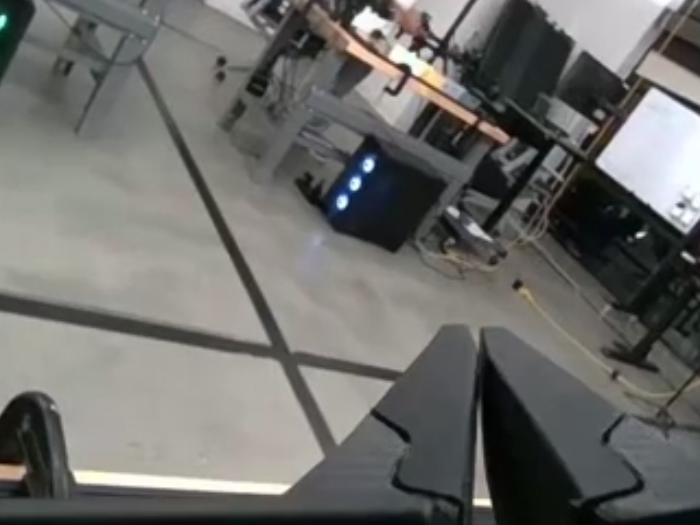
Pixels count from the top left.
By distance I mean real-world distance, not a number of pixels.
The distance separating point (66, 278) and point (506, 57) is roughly 2.4 m.
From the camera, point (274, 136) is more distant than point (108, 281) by 1.3 m.
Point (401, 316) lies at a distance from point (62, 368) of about 1.6 m.
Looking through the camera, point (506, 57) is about 3.5 m away.
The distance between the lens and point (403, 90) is 3.4 m.
